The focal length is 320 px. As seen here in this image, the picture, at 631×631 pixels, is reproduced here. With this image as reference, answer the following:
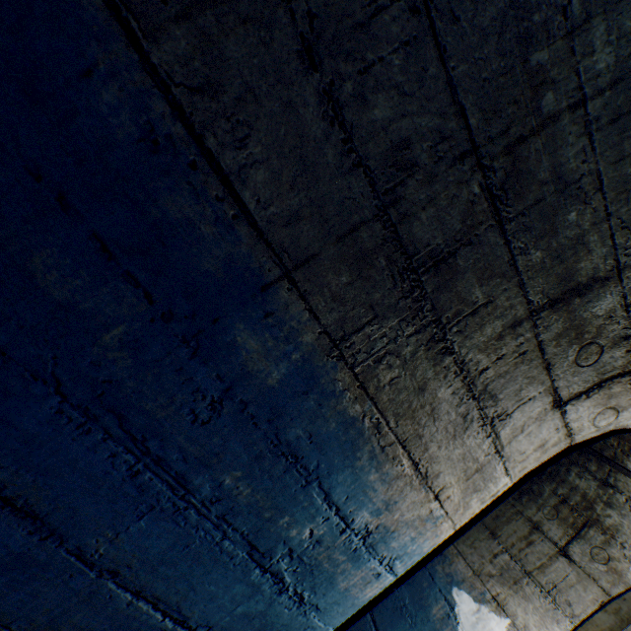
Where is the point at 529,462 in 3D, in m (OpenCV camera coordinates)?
(0.97, 0.66, 1.42)

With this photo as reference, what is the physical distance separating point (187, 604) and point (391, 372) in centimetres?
107

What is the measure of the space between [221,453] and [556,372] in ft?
4.34

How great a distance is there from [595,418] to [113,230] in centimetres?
196

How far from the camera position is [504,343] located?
46.6 inches

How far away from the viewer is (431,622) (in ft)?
8.55

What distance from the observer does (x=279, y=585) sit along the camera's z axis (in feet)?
3.90

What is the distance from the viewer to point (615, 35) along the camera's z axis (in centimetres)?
84

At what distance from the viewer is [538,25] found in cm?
84

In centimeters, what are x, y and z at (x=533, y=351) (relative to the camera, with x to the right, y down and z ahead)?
(85, 14, 123)

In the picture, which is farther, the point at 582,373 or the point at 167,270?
the point at 582,373

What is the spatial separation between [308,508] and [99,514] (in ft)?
2.13

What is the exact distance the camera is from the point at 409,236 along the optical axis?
973mm

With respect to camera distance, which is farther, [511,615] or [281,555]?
[511,615]

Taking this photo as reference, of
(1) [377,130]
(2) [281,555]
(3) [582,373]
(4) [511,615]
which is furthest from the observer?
(4) [511,615]

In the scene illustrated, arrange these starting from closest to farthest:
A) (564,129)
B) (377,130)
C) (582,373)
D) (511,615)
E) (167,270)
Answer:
(167,270)
(377,130)
(564,129)
(582,373)
(511,615)

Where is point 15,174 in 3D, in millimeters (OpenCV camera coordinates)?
(-630, -297, 662)

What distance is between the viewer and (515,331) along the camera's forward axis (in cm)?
118

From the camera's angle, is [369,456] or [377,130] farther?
[369,456]

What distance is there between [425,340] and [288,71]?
87cm

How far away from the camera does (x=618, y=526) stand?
2379 millimetres

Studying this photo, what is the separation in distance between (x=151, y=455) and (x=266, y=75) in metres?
1.06

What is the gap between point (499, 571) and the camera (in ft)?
8.66
